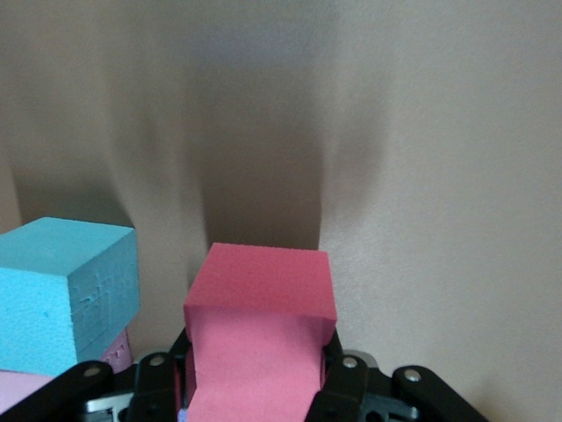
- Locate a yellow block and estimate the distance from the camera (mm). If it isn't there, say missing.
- missing
